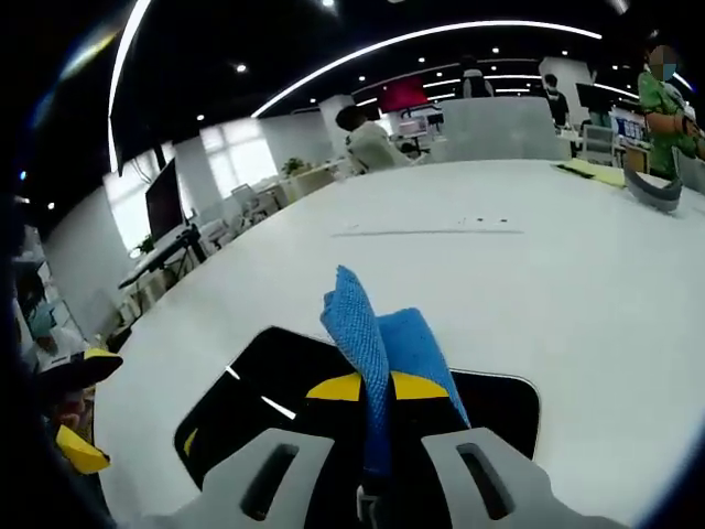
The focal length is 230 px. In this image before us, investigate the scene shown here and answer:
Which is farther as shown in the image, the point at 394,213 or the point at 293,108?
the point at 293,108

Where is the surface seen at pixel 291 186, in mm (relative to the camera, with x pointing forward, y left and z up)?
(3356, 1162, 1322)

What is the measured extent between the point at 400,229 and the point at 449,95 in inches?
235.92

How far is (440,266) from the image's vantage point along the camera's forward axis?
0.733 feet

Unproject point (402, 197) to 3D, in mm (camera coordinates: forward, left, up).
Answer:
(468, -78, 154)

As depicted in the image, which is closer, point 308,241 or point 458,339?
point 458,339

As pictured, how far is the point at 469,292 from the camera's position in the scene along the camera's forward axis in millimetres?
179

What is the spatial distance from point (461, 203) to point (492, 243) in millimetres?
151

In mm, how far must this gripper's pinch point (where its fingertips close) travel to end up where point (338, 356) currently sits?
42

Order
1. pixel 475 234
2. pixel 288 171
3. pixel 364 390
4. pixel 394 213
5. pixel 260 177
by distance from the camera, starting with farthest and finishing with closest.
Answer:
pixel 260 177, pixel 288 171, pixel 394 213, pixel 475 234, pixel 364 390

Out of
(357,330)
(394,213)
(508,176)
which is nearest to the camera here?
(357,330)

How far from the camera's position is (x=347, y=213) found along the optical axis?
0.475 m

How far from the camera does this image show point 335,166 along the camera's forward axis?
132.94 inches

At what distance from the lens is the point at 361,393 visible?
0.086 metres

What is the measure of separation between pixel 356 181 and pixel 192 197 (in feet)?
13.188

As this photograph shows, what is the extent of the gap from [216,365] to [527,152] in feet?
3.280

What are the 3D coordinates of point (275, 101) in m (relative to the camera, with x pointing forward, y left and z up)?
(3.817, 1.956, 3.695)

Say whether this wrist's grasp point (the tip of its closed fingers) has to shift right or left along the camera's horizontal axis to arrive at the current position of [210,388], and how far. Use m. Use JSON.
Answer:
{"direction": "left", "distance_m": 0.147}

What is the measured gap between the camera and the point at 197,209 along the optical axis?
332.3 cm

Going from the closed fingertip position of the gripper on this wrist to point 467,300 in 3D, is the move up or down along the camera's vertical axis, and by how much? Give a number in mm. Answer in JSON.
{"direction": "up", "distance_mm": 32}

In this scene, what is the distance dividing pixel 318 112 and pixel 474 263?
6762mm

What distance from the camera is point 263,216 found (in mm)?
3642

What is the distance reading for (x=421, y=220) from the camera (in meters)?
0.333

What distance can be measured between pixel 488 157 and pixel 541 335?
817 mm

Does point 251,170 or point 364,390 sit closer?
point 364,390

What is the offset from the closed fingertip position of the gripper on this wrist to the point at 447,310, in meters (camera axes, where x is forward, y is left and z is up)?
(0.043, -0.052, 0.025)

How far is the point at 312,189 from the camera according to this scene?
338.7cm
